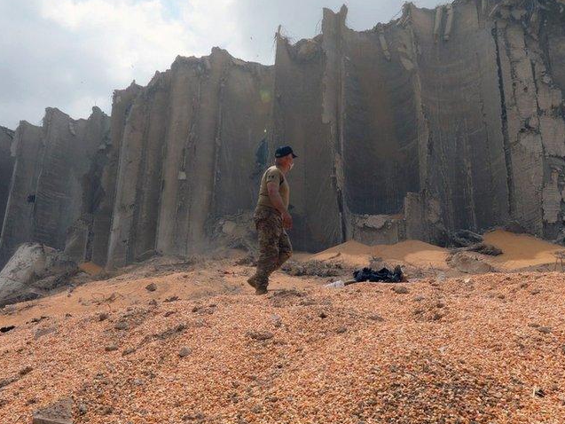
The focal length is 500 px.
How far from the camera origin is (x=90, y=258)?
15234mm

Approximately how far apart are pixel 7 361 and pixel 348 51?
11474mm

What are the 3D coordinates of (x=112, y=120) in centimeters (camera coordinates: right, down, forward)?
(-574, -309, 1641)

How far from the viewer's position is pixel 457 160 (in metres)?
11.6

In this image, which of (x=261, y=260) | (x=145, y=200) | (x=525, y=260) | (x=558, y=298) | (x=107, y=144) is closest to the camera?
(x=558, y=298)

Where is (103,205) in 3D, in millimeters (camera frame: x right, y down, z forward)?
(-5822, -216, 15844)

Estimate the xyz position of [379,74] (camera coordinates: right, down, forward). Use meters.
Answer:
(2.52, -3.59, 13.11)

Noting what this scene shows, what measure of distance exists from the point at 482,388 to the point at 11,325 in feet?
20.1

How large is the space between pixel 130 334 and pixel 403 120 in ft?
33.2

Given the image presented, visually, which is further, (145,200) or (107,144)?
(107,144)

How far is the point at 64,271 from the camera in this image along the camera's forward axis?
1352 cm

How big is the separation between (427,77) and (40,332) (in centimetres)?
1076

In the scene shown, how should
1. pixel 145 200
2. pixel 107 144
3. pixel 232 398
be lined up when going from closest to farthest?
pixel 232 398
pixel 145 200
pixel 107 144

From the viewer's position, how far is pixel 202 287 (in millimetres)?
6884

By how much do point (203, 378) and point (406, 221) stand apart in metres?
8.57

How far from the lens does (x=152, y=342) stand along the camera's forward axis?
130 inches

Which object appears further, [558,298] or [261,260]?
[261,260]

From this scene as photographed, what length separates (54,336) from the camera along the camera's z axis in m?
4.06

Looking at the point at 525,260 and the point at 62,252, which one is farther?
the point at 62,252

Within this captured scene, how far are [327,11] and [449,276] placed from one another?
8238mm

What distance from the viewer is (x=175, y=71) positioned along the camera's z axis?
46.4 ft

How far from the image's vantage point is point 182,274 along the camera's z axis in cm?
815

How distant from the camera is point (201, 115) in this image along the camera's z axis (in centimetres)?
1362
